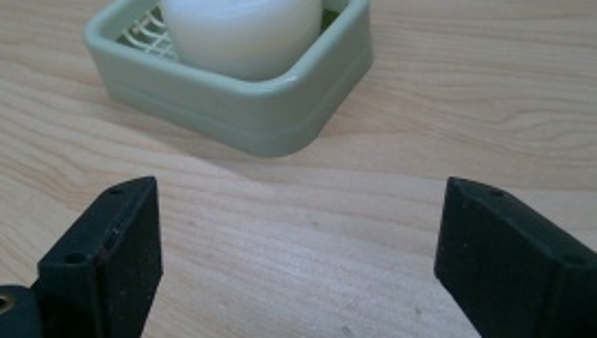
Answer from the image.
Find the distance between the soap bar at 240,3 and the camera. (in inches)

7.0 inches

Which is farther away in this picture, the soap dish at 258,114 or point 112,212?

the soap dish at 258,114

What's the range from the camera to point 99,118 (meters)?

0.228 meters

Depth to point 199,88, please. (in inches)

7.3 inches

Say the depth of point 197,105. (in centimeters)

19.6 centimeters

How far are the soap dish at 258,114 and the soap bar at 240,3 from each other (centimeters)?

4.2 centimeters

